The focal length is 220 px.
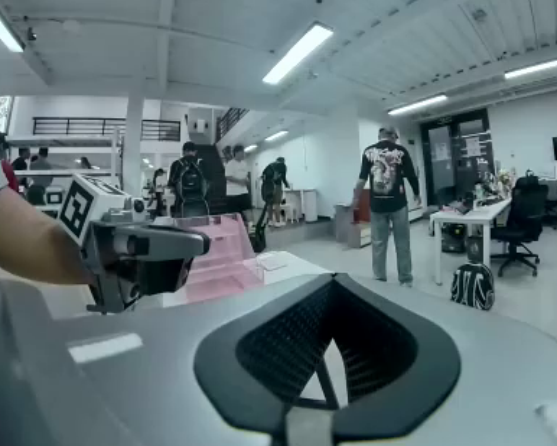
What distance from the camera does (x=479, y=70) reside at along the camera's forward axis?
6.075 ft

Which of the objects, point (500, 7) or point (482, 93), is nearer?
point (500, 7)

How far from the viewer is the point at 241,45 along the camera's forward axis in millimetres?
2089

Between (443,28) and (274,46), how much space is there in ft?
6.776

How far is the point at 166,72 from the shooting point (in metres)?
2.462

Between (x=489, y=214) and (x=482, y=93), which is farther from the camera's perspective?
(x=482, y=93)

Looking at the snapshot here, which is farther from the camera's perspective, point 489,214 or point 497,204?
point 497,204

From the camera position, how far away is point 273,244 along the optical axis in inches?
168.47

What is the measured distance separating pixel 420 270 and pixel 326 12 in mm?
3079

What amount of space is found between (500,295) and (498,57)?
10.685ft

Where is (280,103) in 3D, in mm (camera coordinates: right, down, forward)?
(-43, -2154, 3636)

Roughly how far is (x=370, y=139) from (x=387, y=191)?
2480mm

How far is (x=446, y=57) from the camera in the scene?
71.97 inches

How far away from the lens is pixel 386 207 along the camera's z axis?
1835mm

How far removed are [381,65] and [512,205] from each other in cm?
267.7

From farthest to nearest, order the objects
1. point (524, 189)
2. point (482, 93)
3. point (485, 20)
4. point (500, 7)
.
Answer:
point (482, 93) → point (524, 189) → point (485, 20) → point (500, 7)

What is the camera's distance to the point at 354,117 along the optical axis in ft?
11.855

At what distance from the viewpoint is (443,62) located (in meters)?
1.986

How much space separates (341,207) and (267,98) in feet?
8.033

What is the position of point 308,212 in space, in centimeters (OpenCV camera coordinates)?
(64.2, -21.3, 484.6)

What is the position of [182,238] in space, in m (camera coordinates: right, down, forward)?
(-0.103, 0.019, 0.244)

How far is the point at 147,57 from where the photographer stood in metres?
2.286

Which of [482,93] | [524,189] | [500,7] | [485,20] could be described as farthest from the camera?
[482,93]
